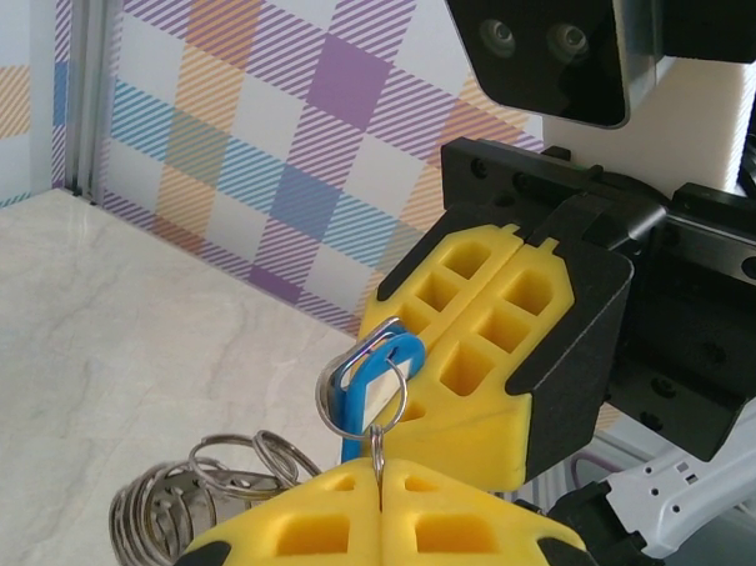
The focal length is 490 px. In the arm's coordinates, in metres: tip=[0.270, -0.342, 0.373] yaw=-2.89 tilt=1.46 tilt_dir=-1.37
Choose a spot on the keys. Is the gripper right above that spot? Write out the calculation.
Keys: at (373, 390)
Where the gripper would land: below the picture
Error right in the picture ~ -0.005 m
Error up in the picture ~ 0.016 m
Picture right, in the arm's axes = (cos(yaw), sin(yaw)) = (cos(-2.89), sin(-2.89)) = (-0.969, -0.249)
Picture up, in the arm's axes = (-sin(yaw), cos(yaw)) = (0.249, -0.969)
Move = error right * picture right + error up * picture up = -0.005 * (-0.969, -0.249) + 0.016 * (0.249, -0.969) = (0.009, -0.014) m
Goal = tip + move = (0.270, -0.342) + (0.009, -0.014) = (0.279, -0.356) m
Distance to move = sqrt(0.009**2 + (-0.014)**2) = 0.017 m
Lined up (within 0.02 m)? 0.017 < 0.02, so yes
